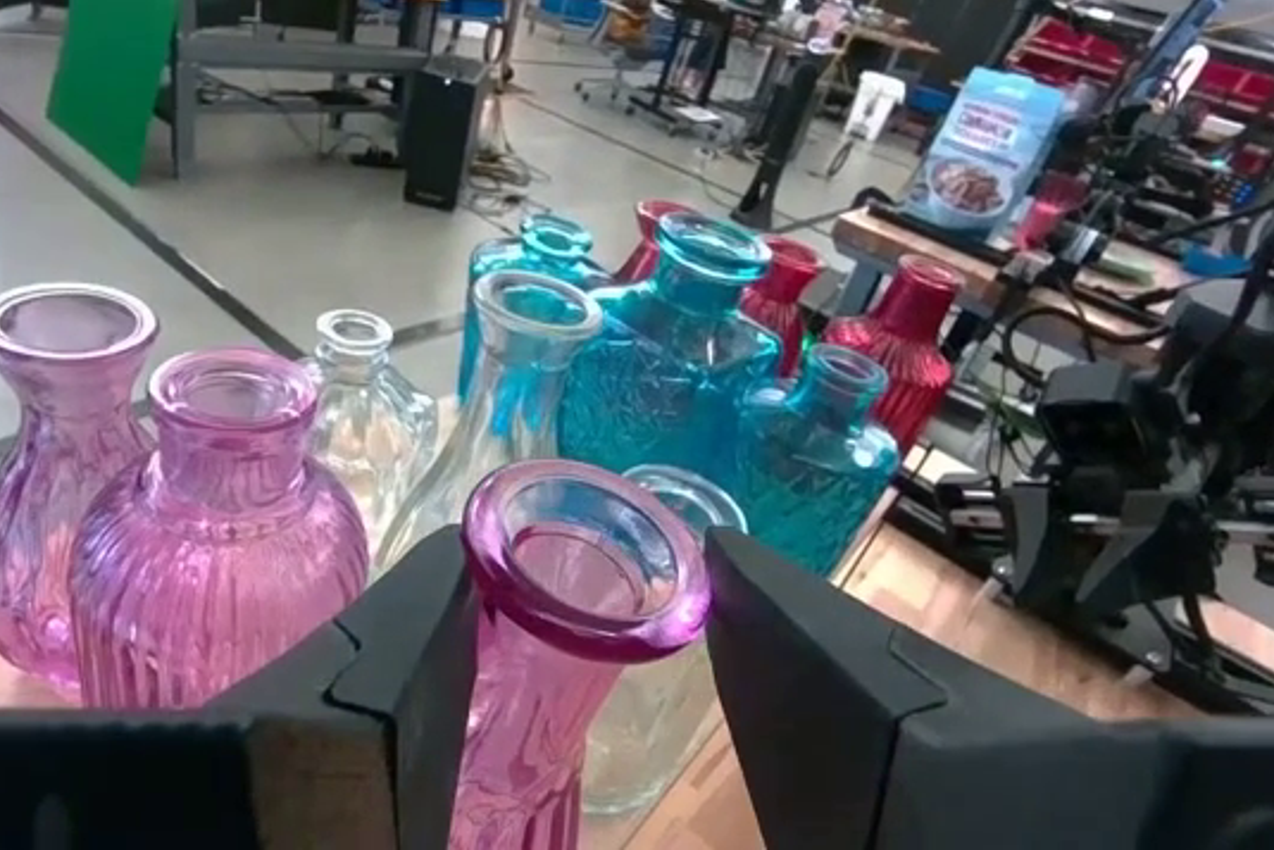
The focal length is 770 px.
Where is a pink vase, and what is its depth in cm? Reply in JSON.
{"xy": [63, 334], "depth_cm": 17.3}
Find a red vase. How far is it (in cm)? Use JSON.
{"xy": [894, 334], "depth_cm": 33.9}
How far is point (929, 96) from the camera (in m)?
5.287
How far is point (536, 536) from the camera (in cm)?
10.6
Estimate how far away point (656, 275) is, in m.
0.311
